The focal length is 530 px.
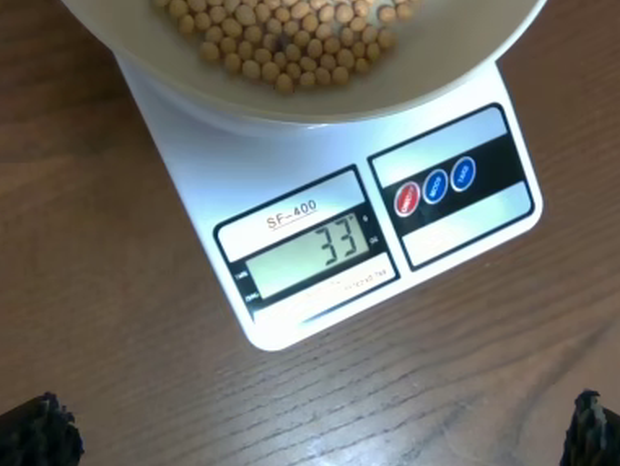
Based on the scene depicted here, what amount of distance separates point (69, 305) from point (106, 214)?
0.04 meters

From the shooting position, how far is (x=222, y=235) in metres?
0.23

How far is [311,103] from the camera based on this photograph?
0.20m

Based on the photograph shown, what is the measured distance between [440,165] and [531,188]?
0.154 feet

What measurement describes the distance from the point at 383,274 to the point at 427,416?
0.08m

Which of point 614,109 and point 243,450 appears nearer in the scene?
point 243,450

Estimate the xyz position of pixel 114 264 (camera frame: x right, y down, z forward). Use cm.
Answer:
(-8.7, 1.4, 23.9)

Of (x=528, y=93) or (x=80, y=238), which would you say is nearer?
(x=80, y=238)

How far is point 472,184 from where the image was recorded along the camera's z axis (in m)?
0.24

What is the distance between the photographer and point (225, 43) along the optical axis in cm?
20.2

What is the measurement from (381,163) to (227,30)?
0.275ft

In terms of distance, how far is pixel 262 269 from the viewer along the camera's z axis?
0.23 m

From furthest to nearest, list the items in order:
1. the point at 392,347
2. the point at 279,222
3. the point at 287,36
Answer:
the point at 392,347
the point at 279,222
the point at 287,36

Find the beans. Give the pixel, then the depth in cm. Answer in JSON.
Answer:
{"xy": [280, 13], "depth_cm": 20.2}

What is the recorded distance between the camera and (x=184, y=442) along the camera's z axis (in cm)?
24.1

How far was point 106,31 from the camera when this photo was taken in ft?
0.47

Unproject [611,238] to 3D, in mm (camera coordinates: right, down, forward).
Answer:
(156, 3, 268)

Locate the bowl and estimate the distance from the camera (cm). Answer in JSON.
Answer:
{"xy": [469, 36], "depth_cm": 17.3}

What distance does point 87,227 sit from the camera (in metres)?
0.24
